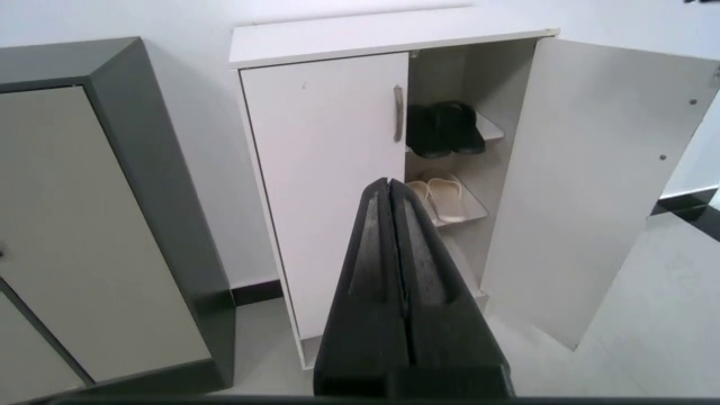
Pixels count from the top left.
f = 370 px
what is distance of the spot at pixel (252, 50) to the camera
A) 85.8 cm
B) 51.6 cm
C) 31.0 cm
B
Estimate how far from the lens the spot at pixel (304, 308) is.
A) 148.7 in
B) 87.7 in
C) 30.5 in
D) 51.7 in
C
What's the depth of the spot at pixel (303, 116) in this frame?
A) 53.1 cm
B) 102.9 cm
A
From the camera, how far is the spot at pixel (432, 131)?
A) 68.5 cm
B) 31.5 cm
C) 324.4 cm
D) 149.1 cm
A
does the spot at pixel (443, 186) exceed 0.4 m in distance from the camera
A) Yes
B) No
A
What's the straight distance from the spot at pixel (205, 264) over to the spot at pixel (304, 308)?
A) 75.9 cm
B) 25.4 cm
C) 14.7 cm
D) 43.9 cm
B
